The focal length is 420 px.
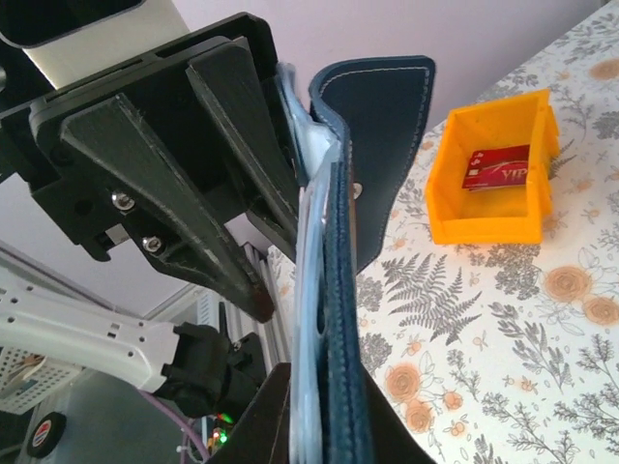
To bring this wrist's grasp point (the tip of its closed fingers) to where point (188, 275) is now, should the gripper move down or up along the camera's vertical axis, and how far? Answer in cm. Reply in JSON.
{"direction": "up", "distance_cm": 2.0}

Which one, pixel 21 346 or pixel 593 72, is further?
pixel 593 72

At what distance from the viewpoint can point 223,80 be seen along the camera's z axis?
0.421 feet

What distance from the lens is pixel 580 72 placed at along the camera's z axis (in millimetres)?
560

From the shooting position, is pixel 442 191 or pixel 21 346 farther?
pixel 442 191

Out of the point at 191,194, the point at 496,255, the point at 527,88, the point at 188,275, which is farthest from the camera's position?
the point at 527,88

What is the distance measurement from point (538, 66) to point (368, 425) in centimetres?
70.7

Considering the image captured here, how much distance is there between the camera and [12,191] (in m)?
0.63

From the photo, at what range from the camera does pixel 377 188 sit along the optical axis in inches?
6.16

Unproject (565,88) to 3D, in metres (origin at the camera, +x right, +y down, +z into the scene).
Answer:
(0.351, -0.197, 0.561)

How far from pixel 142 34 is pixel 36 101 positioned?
0.135 feet

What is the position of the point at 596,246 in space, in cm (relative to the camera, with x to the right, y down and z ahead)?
(29.0, 1.5, 41.1)

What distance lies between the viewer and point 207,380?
0.45 metres

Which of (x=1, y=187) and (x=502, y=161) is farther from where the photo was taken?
(x=1, y=187)

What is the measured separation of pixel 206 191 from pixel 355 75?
0.07m

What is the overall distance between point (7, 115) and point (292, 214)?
9.7 centimetres

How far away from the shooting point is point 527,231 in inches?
16.84

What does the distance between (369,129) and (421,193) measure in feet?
1.58

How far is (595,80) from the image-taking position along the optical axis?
538mm

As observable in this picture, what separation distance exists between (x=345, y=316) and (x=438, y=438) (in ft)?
1.26

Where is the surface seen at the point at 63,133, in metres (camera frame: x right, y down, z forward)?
(-0.070, -0.028, 0.118)

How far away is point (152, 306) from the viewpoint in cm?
81.9

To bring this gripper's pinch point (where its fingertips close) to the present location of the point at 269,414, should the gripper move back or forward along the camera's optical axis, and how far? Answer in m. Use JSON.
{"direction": "back", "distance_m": 0.028}

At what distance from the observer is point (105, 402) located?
731 millimetres

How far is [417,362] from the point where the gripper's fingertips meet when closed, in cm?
38.7

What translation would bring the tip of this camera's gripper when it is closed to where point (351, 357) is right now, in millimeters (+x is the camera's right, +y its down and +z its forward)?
(3, -14, -28)

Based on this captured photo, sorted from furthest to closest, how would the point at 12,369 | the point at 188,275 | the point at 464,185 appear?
the point at 12,369
the point at 464,185
the point at 188,275
